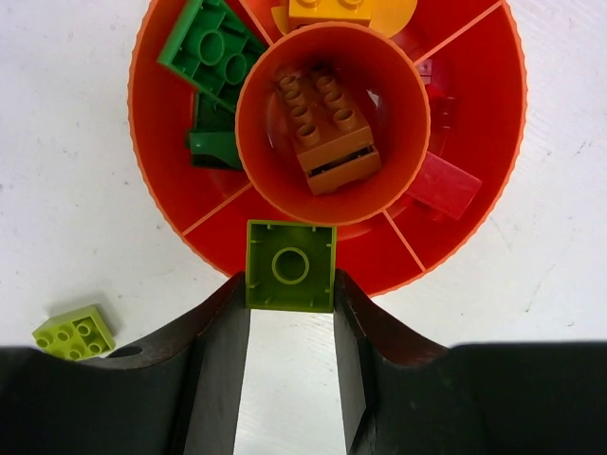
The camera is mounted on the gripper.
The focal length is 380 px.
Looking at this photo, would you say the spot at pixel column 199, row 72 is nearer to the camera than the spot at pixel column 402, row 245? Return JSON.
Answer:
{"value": true}
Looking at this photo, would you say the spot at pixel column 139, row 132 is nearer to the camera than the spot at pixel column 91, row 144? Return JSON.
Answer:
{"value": true}
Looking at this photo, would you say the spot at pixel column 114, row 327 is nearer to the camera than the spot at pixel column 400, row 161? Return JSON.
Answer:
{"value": false}
